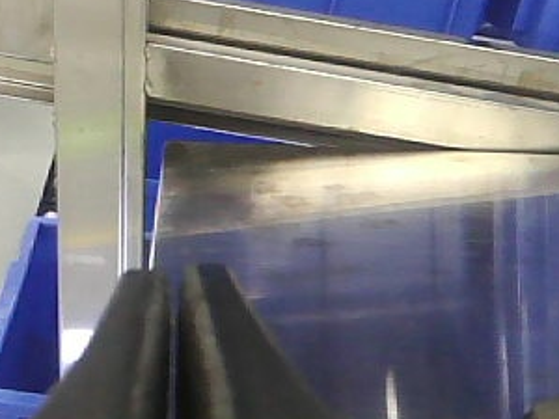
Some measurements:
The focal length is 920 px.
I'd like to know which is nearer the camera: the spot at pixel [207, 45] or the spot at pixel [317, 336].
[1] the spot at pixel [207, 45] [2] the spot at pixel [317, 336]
[2]

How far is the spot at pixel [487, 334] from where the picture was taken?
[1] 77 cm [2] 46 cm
[2]

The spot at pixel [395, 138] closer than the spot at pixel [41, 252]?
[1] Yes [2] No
[1]

